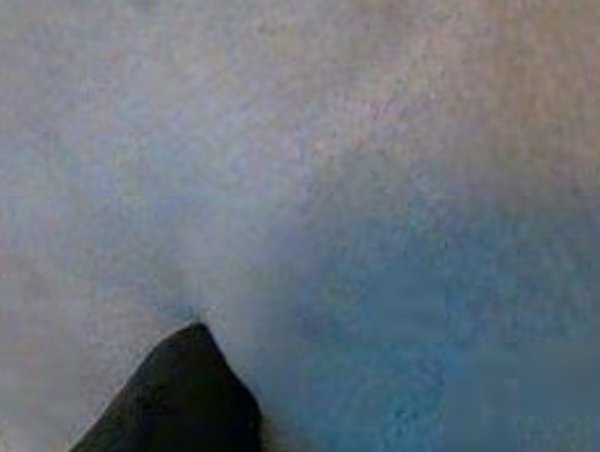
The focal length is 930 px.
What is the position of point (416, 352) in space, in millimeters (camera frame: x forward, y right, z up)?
(64, 8, -9)

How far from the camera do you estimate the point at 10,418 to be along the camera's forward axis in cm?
12.2

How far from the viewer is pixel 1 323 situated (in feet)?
0.362

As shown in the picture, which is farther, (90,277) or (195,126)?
(90,277)

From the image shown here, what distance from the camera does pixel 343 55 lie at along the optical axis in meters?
0.062

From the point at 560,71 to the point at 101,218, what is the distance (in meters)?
0.044

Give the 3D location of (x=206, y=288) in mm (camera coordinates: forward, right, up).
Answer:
(76, -7, -5)

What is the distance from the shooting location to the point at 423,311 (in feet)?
0.203

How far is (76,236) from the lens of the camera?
0.296 feet

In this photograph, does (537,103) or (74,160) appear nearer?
(537,103)

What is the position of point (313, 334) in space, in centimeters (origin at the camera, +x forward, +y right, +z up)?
(6.8, 0.1, -0.8)

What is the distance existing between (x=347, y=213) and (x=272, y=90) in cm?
1.0

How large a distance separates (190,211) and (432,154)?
0.022 meters

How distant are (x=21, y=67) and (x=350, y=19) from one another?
36 mm

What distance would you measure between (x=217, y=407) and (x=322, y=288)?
0.060 ft

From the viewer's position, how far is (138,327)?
9.2 centimetres

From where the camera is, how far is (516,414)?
6.4cm

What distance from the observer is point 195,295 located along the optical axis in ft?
0.261

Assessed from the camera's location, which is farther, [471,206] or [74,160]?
[74,160]

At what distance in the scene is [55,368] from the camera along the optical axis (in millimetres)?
109
